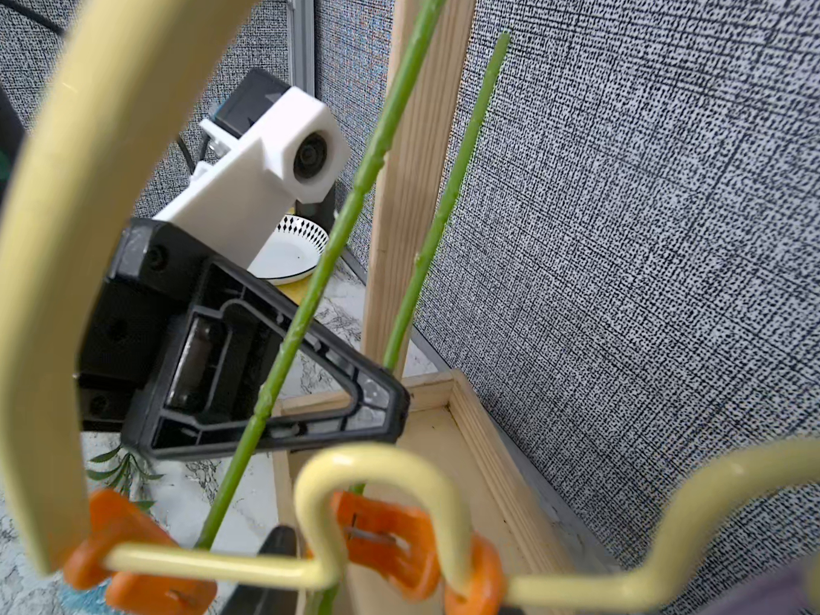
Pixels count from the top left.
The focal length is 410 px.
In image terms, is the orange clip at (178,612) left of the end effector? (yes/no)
yes

